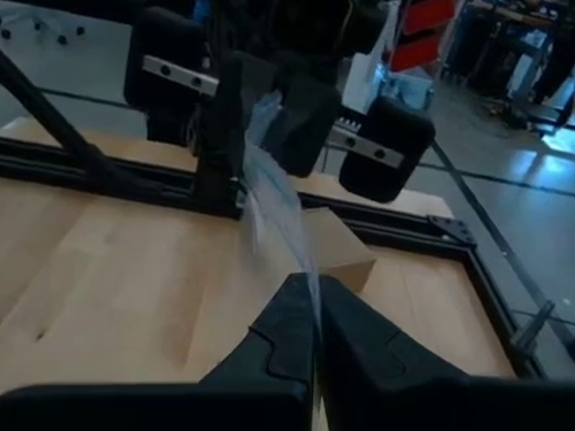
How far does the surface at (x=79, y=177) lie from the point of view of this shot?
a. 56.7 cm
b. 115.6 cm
a
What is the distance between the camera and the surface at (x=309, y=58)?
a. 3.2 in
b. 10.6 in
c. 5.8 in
b
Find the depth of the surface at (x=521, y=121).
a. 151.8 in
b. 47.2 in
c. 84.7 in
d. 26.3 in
a
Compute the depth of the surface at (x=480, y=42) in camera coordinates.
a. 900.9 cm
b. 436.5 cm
b
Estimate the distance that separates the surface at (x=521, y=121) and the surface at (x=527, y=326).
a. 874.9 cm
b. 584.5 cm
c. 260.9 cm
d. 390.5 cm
d
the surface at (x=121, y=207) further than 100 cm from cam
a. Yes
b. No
b
